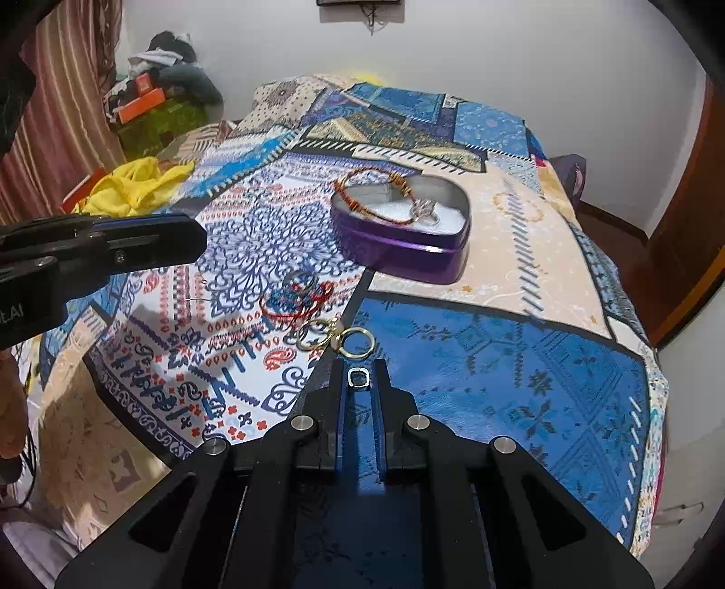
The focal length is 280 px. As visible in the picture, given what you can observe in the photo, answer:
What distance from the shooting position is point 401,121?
0.584 metres

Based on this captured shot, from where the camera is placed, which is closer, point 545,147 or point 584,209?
point 545,147

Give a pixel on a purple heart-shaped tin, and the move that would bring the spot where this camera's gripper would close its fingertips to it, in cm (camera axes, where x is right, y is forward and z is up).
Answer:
(399,245), offset (2.5, 2.8, 6.8)

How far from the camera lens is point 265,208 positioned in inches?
9.66

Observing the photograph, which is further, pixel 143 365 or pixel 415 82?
pixel 415 82

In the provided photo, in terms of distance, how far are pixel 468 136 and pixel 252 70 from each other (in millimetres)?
1375

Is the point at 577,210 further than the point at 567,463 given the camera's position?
Yes

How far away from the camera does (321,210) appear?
240 millimetres

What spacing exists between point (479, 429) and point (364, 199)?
0.174m

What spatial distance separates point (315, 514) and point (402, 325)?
102 millimetres

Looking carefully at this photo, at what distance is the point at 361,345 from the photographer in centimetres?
14.2

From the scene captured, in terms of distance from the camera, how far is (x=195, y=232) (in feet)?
0.324

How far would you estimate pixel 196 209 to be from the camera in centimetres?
22.1

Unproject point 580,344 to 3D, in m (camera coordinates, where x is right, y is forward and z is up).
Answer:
(0.128, 0.119, -0.025)

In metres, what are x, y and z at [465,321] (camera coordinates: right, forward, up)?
(0.060, 0.141, -0.011)

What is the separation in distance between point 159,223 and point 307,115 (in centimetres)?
53.6

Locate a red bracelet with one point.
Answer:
(290, 306)

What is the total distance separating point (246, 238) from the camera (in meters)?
0.216

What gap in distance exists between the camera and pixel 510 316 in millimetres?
138

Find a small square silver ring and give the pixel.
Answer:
(359, 378)
